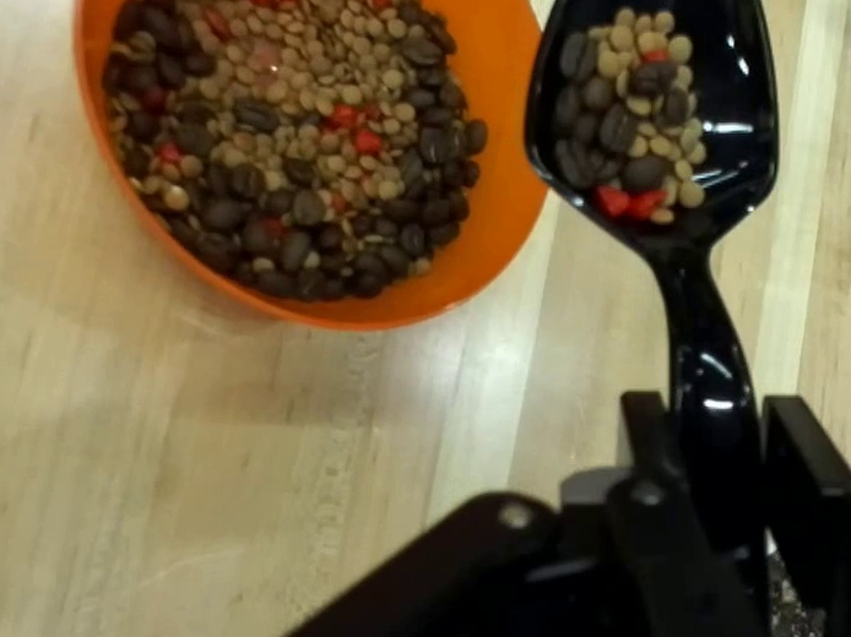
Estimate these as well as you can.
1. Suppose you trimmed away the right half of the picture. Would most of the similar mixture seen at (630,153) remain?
No.
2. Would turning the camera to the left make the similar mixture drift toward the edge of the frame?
Yes.
